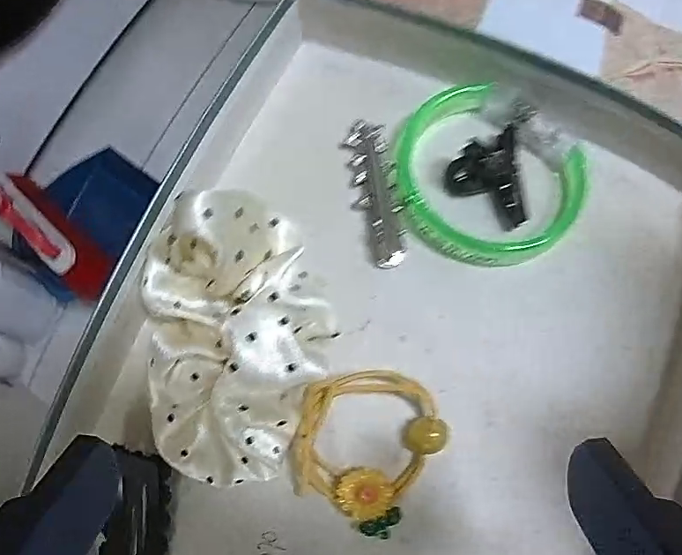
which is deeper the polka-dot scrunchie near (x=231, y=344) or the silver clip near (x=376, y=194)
The more distant is the silver clip.
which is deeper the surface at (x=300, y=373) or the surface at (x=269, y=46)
The more distant is the surface at (x=269, y=46).
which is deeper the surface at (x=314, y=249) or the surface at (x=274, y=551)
The more distant is the surface at (x=314, y=249).
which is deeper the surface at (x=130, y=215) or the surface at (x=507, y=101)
The more distant is the surface at (x=130, y=215).
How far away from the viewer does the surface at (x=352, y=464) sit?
The surface at (x=352, y=464) sits about 18.5 centimeters away.
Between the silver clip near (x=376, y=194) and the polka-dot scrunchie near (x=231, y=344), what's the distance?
8.3 centimeters or so.
